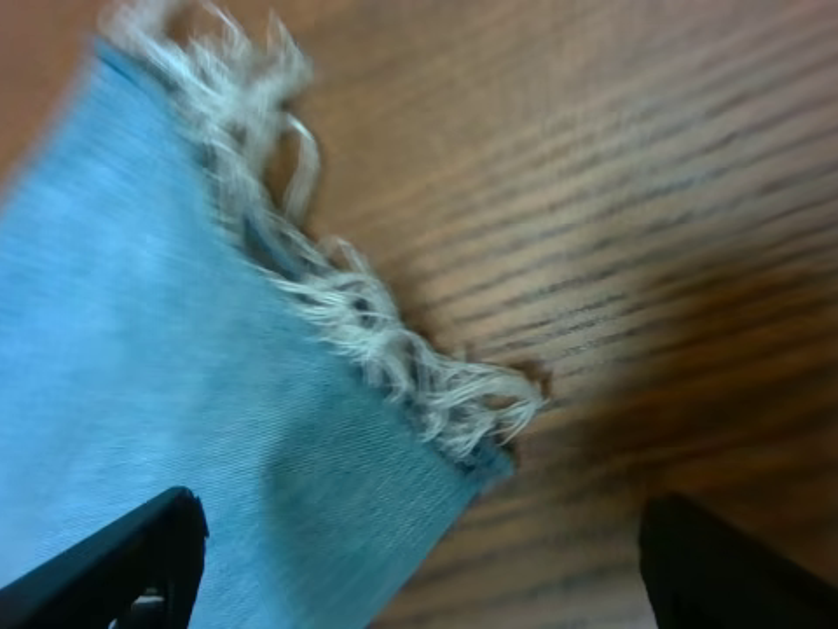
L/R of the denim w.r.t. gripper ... Left.
